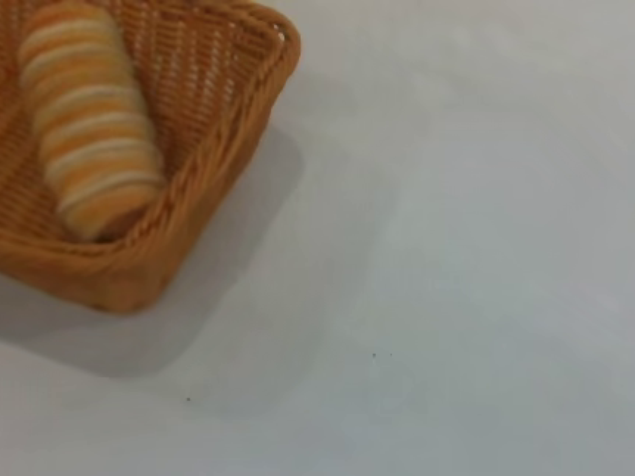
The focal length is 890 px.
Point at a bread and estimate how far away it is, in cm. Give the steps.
Pixel: (100, 158)
Edges: (34, 134), (143, 105)
Span in the image = √((143 - 34)² + (134 - 105)²) = 113 px
Actual span ≈ 6.1 cm
Distance from the camera = focal length × actual span / span in the image = 890 × 6.1 / 113 = 48.0 cm
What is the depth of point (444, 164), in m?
0.56
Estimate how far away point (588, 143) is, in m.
0.58
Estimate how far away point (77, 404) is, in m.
0.46
